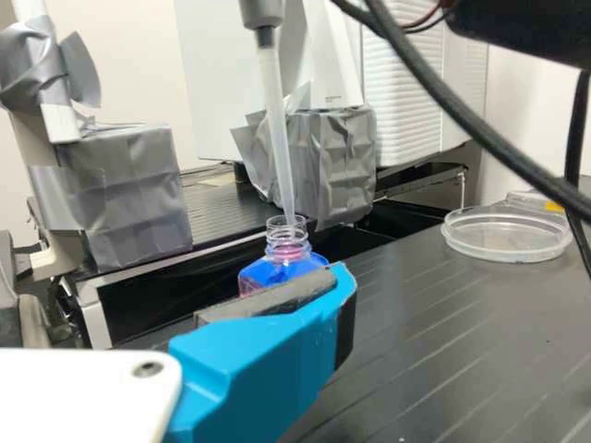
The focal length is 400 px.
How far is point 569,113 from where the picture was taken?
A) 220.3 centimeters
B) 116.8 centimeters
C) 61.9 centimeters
C) 61.9 centimeters
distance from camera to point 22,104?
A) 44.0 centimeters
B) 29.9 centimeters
B) 29.9 centimeters
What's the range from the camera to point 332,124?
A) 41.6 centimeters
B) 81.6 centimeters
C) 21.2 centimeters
A) 41.6 centimeters
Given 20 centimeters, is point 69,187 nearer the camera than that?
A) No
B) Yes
A) No
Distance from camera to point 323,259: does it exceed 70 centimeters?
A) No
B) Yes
A) No
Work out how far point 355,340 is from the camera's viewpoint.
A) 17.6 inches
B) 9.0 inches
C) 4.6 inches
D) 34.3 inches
B) 9.0 inches
